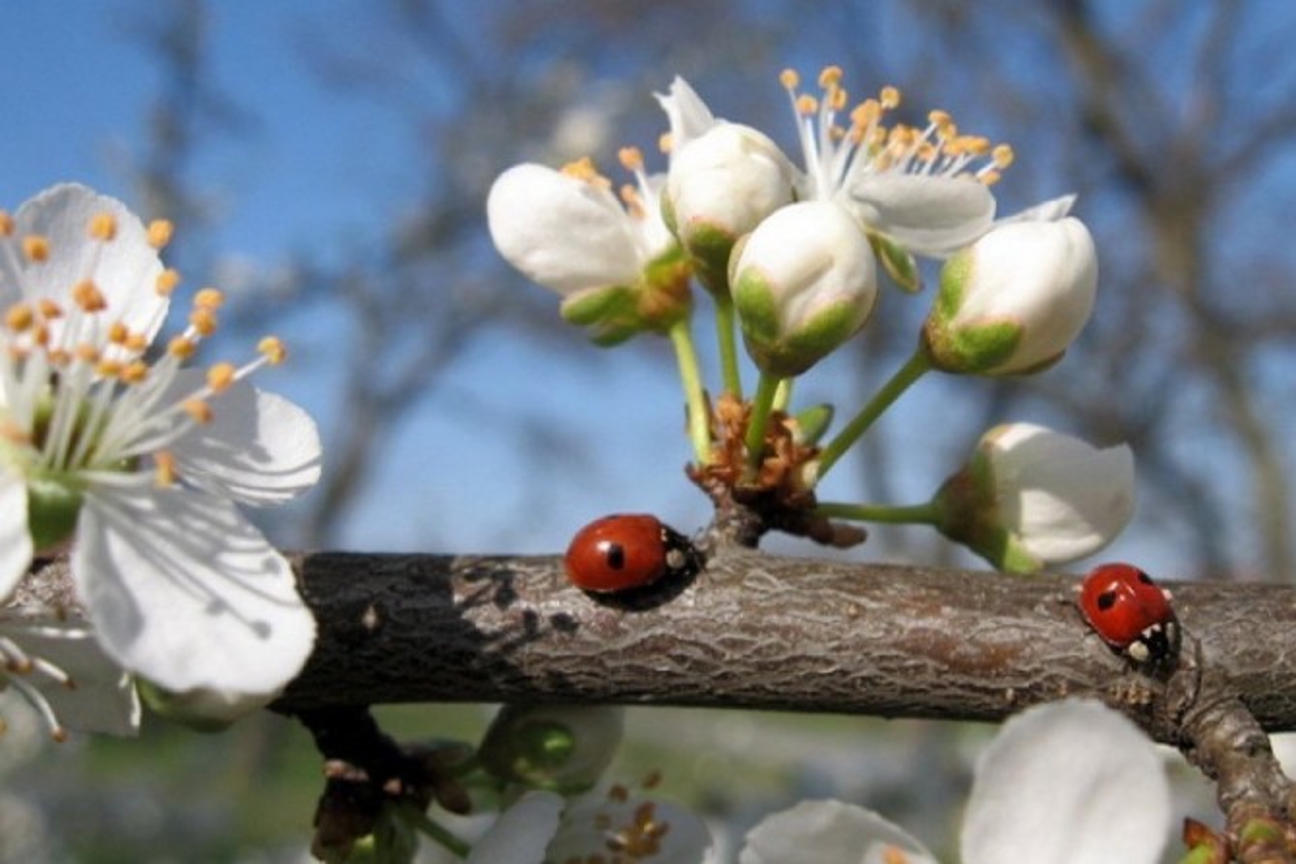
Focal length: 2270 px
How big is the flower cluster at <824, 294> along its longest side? I'd put the flower cluster at <824, 294> at 2.6 cm.
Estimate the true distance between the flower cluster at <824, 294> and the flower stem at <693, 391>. About 1.0 cm apart.
